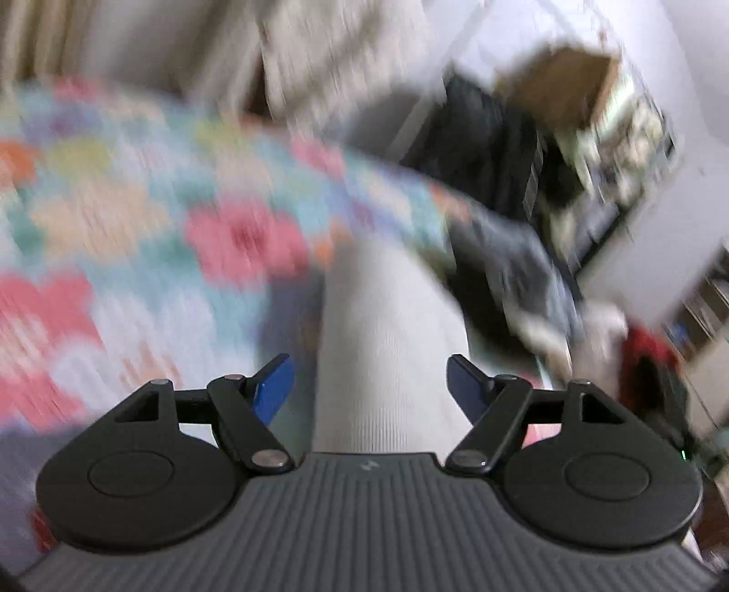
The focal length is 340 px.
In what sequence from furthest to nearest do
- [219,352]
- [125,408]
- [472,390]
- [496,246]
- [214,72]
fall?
[214,72] → [496,246] → [219,352] → [472,390] → [125,408]

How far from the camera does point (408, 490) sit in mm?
55

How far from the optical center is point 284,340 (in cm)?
31.2

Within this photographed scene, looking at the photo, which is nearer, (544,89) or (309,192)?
(309,192)

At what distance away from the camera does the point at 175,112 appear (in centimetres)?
56.2

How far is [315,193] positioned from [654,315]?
3.228 meters

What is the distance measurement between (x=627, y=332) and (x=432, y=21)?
1394 mm

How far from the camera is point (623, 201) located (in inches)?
63.55

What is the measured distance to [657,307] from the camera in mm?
2289

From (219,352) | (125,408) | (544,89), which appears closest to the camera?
(125,408)

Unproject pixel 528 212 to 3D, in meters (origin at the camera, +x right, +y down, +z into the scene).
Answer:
(0.728, -0.321, 1.442)

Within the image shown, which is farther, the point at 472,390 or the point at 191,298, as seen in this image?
the point at 191,298

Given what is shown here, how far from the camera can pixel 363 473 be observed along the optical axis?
0.060 meters

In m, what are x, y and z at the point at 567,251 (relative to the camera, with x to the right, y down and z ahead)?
(1.117, -0.171, 1.713)

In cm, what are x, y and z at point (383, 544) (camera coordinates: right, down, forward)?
(0.2, 4.2, 4.2)

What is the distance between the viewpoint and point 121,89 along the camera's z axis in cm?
52.4

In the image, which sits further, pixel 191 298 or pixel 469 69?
pixel 469 69

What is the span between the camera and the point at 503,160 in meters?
1.283

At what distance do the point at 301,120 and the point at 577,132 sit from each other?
3.563 ft

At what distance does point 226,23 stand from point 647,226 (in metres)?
3.417

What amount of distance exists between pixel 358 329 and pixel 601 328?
19.12 inches

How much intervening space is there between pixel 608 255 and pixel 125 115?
3.115m

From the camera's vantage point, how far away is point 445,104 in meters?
1.131
